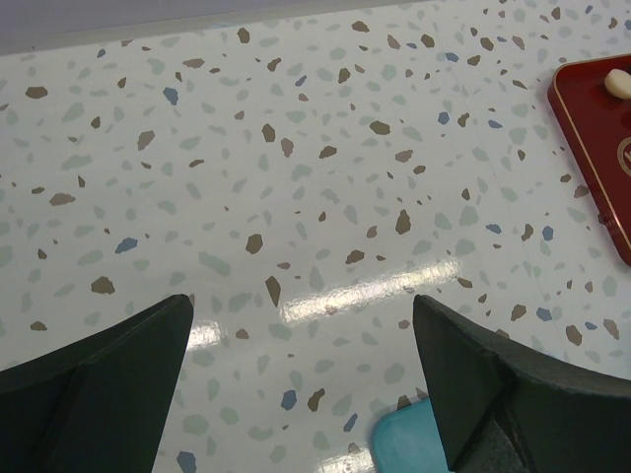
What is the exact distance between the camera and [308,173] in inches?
14.45

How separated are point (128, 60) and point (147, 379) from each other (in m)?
0.376

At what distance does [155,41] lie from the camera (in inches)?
15.30

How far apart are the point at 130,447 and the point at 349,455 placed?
24.7cm

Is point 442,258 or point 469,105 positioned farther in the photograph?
point 469,105

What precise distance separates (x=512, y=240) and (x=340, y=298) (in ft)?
0.588

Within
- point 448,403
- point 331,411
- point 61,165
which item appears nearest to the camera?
point 448,403

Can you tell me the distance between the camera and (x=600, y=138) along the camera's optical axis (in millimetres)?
415

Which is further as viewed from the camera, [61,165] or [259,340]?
[61,165]

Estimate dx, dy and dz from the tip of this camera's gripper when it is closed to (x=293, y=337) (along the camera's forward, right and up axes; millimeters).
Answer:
(176, -16, -58)

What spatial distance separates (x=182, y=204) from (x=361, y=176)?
0.552 feet

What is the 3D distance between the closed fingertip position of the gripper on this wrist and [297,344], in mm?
187

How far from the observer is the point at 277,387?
31.2 centimetres

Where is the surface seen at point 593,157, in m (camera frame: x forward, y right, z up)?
(0.407, 0.290, 0.088)

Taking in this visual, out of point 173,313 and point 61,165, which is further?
point 61,165

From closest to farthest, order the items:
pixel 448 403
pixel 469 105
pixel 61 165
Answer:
pixel 448 403 → pixel 61 165 → pixel 469 105

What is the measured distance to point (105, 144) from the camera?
13.87 inches

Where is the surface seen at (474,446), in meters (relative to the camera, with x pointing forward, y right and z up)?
(0.091, 0.037, -0.050)

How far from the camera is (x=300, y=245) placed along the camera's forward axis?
1.138 feet

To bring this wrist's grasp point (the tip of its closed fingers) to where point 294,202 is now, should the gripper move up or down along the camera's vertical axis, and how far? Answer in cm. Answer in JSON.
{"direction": "up", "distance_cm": 5.9}

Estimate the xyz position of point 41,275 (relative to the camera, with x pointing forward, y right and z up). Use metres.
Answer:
(0.315, -0.232, -0.030)

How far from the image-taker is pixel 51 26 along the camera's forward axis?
379 millimetres

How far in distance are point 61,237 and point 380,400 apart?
30.3cm

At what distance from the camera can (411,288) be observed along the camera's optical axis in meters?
0.348

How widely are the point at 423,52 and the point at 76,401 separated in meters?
0.451

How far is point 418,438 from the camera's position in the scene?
0.310m

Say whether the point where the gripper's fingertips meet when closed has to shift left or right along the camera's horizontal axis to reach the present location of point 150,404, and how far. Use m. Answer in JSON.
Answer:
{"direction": "left", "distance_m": 0.042}
